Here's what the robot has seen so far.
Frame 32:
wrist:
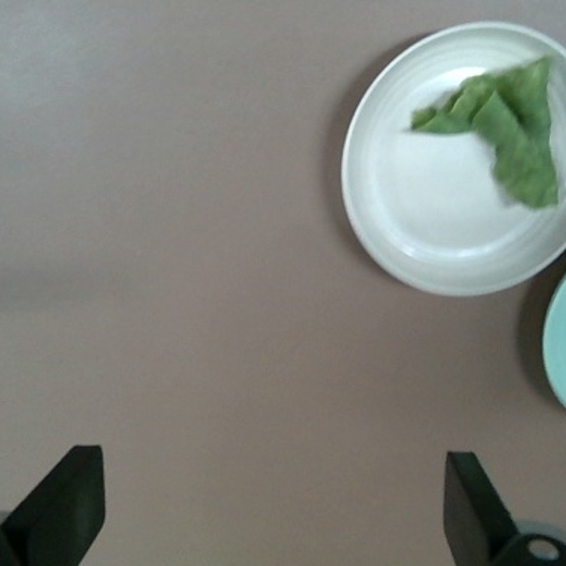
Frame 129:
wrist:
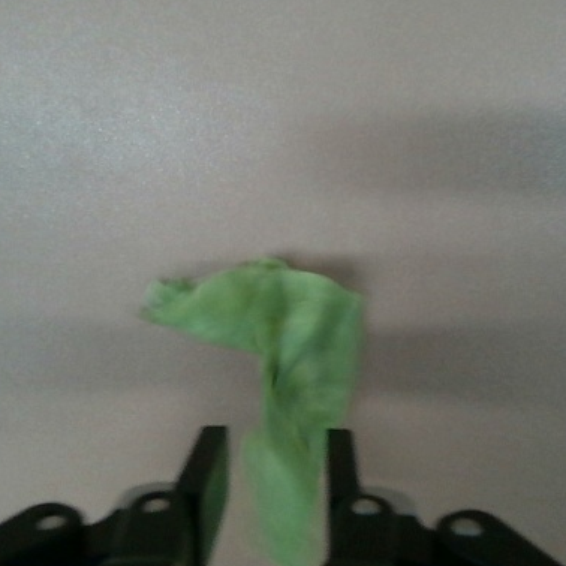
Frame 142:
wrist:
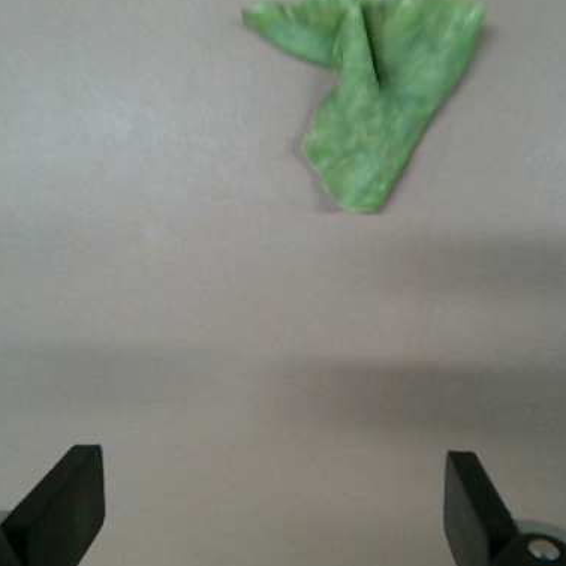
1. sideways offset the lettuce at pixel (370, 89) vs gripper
0.040m to the right, roughly.
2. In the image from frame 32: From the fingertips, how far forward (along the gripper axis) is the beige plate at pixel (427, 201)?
The beige plate at pixel (427, 201): 0.293m.
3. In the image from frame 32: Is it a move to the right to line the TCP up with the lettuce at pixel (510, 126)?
Yep
